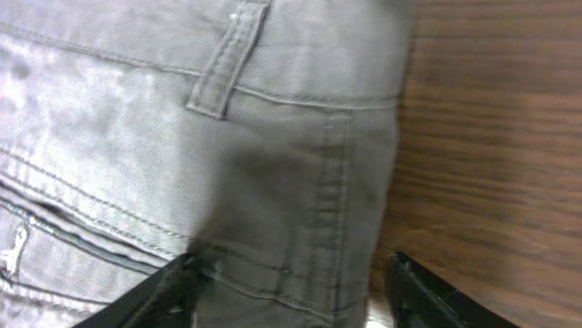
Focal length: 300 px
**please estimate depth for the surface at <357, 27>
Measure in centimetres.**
12.1

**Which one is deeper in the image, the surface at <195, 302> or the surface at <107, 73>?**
surface at <107, 73>

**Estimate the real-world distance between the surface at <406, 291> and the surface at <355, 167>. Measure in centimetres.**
4.7

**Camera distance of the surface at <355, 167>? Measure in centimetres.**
11.3

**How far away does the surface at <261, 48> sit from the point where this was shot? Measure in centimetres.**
12.2

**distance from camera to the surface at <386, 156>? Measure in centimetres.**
11.6

